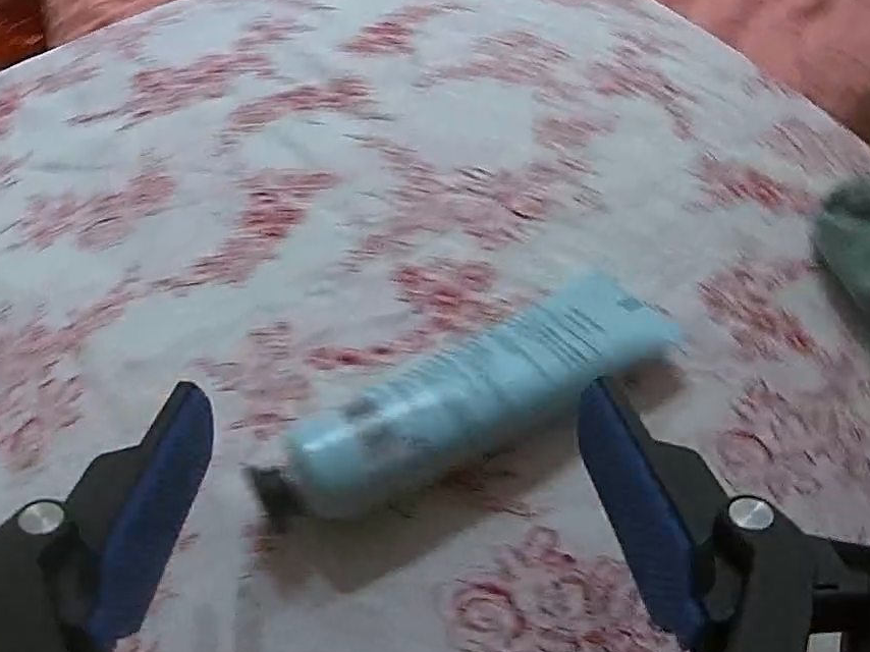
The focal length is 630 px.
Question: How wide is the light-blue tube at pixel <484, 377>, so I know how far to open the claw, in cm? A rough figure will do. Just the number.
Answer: 3

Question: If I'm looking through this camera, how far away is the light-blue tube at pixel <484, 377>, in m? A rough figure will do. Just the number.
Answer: 0.14

